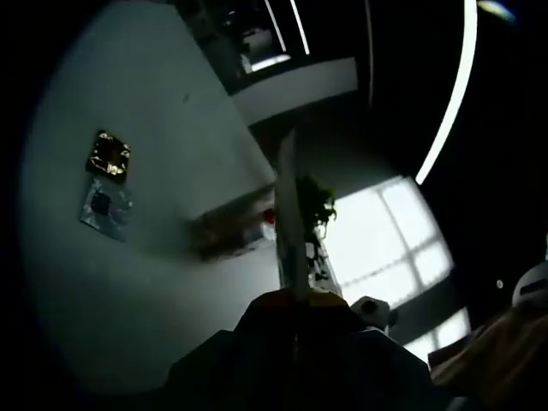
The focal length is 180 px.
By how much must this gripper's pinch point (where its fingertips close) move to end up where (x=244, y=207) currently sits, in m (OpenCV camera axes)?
(-0.068, -0.055, 0.140)

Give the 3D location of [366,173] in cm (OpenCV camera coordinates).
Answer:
(118.2, -59.5, 268.6)

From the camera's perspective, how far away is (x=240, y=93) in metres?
2.17

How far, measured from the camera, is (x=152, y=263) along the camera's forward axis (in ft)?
0.54

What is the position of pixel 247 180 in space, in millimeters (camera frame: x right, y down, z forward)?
(-177, -123, 711)

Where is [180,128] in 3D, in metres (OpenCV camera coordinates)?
(-0.249, -0.182, 0.318)

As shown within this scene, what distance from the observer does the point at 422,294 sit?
1846mm

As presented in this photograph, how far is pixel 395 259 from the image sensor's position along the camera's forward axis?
215.9cm

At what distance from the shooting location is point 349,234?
2.46 m

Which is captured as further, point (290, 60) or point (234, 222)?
point (290, 60)

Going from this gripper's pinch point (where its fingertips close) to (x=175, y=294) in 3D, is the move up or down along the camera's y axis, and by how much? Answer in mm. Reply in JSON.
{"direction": "down", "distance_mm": 58}

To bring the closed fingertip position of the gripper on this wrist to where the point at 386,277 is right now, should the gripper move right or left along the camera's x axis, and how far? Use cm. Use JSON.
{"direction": "right", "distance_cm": 128.4}

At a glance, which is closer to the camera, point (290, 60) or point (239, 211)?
point (239, 211)

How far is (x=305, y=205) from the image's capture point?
42.17 inches

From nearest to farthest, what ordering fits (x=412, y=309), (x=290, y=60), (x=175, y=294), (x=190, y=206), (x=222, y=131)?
1. (x=175, y=294)
2. (x=190, y=206)
3. (x=222, y=131)
4. (x=412, y=309)
5. (x=290, y=60)

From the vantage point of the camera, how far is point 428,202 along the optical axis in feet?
7.56

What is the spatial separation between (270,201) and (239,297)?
0.21 meters

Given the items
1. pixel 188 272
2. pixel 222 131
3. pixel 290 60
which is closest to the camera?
pixel 188 272

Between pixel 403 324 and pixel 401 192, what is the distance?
197.9 centimetres

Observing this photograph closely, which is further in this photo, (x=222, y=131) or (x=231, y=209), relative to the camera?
(x=222, y=131)

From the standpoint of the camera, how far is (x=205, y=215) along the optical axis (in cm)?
27.3

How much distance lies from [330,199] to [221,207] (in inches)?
37.78

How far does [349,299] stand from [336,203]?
139.0cm

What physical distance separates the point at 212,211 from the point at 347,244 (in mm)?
2364

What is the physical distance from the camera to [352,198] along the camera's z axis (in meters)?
2.63

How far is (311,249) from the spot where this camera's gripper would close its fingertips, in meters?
0.92

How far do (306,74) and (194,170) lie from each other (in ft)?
8.73
